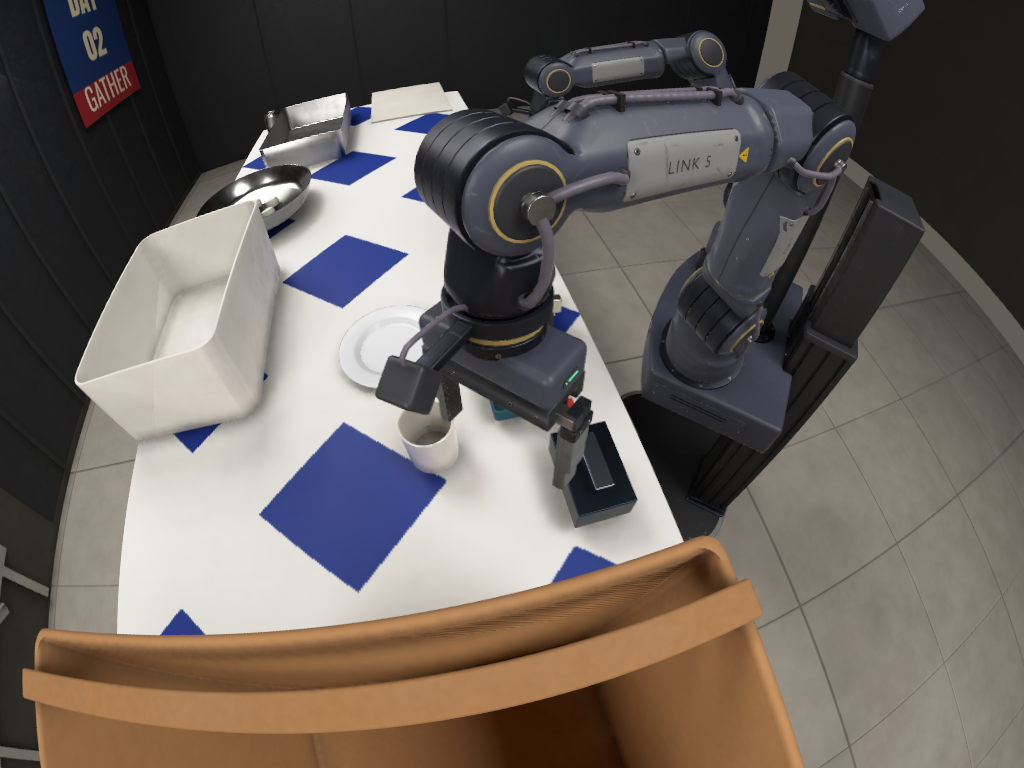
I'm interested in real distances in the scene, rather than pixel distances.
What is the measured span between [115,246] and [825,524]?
13.561 feet

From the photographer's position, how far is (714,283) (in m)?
0.548

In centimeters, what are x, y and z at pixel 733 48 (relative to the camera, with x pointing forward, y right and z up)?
(359.1, 240.4, 364.1)

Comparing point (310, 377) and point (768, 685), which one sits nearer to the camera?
point (768, 685)

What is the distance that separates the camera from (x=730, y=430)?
753 mm

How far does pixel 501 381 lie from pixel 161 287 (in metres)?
1.159

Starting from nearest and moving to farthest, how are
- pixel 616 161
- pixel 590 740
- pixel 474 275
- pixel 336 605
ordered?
pixel 616 161, pixel 474 275, pixel 590 740, pixel 336 605

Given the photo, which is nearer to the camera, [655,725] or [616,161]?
[616,161]

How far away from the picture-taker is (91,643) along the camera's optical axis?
0.488 feet

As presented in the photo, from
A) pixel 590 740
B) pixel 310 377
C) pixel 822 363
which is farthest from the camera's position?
pixel 310 377

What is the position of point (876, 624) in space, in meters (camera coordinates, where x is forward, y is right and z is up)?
(1.149, 1.365, -0.900)

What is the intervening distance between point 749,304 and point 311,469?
724mm

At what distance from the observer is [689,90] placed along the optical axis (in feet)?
0.781

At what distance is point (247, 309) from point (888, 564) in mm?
2266

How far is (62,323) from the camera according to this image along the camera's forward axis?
157.4 centimetres

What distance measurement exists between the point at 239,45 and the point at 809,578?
510.9 centimetres

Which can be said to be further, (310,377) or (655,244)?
(655,244)

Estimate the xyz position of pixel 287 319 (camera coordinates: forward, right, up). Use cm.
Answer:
(94.7, -51.2, 14.7)

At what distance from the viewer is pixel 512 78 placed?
3614 millimetres

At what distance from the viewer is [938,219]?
9.476ft

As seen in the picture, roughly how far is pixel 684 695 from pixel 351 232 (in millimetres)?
1233

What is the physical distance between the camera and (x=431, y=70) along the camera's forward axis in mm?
3378

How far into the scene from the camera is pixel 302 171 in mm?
1264
